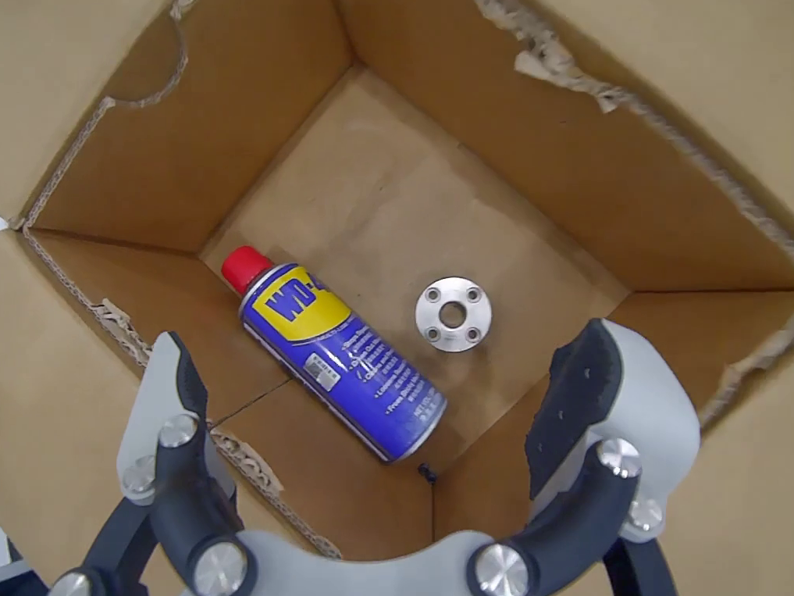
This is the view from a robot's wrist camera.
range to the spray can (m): 0.256
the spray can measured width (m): 0.060
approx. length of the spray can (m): 0.200
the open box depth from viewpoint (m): 0.237
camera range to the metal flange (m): 0.292
